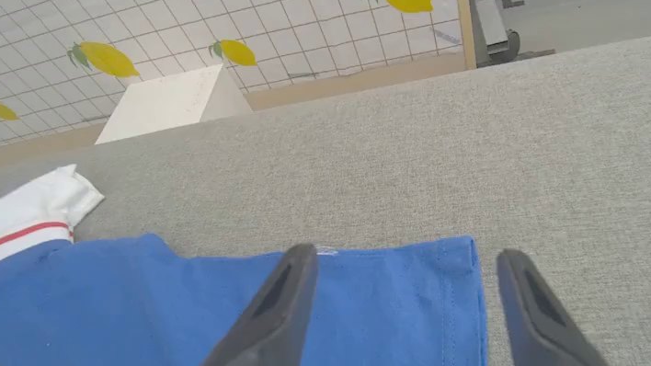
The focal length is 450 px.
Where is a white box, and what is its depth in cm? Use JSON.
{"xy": [188, 97], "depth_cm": 84.2}
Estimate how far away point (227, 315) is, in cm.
24.1
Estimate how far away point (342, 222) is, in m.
0.267
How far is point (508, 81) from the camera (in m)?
0.328
